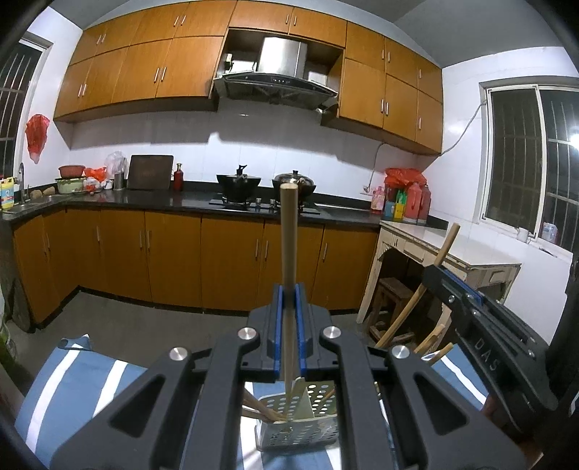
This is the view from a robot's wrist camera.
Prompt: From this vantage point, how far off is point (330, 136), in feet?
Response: 5.9 ft.

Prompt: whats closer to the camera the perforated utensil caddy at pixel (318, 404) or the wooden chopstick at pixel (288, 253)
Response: The wooden chopstick.

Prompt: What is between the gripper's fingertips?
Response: a wooden stick

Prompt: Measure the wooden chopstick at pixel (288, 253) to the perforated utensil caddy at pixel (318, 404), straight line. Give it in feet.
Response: 0.9 ft.

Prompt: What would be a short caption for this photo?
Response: Robot gripper with a wooden stick above a utensil caddy

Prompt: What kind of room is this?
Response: a kitchen

